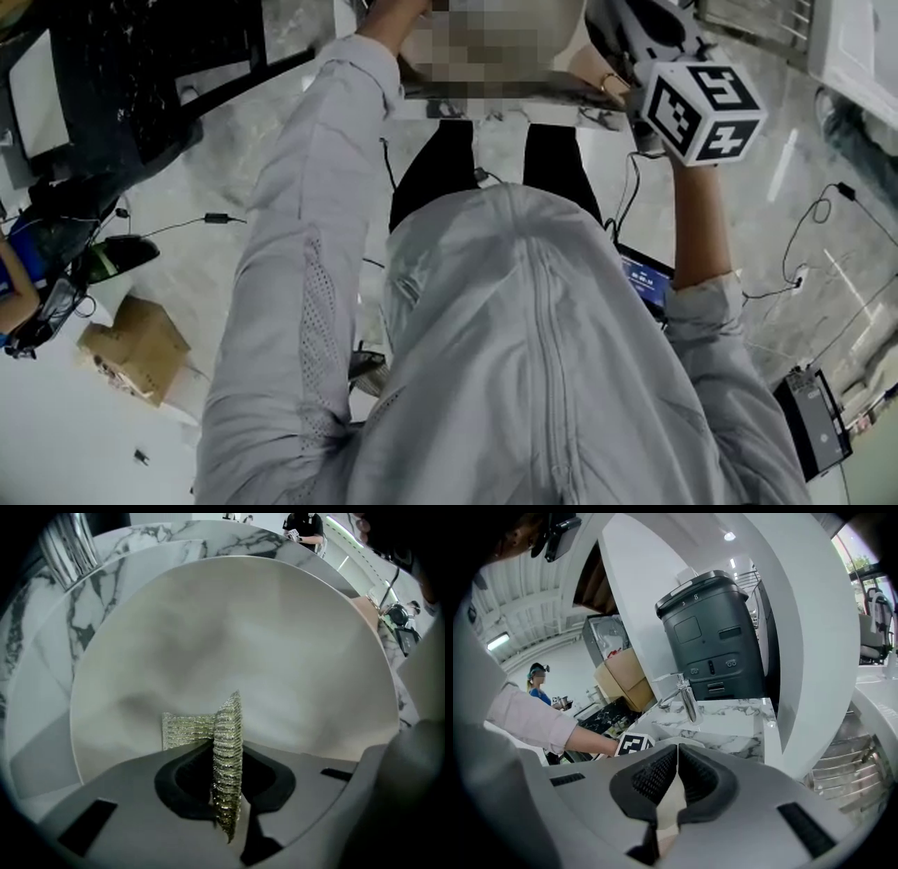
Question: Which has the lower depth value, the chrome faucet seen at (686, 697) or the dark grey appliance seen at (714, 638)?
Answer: the chrome faucet

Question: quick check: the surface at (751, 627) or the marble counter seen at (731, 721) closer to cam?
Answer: the marble counter seen at (731, 721)

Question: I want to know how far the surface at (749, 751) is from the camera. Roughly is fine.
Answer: 23cm

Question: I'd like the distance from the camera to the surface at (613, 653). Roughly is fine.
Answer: 104cm

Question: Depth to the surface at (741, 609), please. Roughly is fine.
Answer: 42cm

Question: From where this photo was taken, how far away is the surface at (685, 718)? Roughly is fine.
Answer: 38cm

